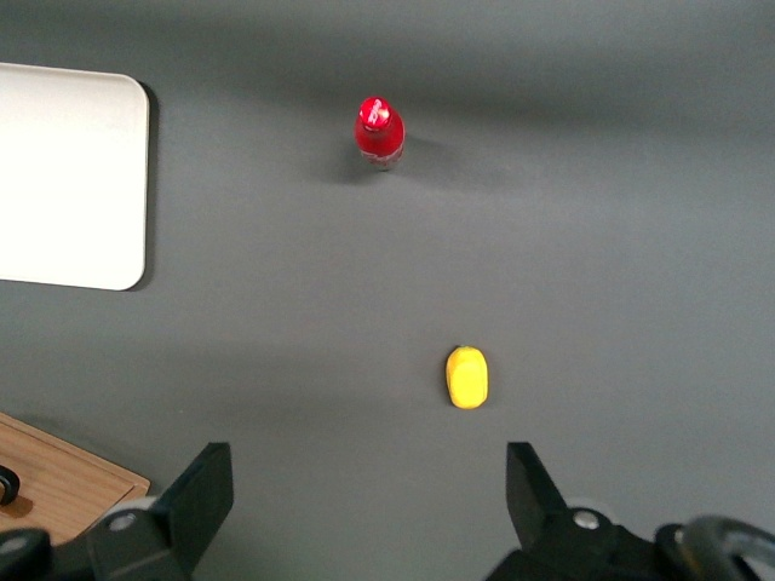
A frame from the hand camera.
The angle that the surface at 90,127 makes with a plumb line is 89°.
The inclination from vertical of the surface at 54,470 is 0°.
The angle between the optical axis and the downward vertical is 7°.
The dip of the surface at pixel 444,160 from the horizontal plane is 0°.
